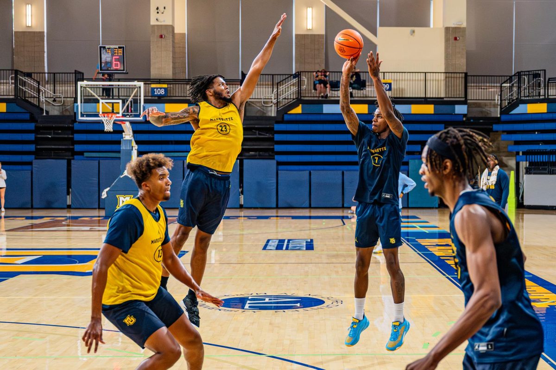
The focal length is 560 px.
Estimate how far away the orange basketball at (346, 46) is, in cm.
553.1
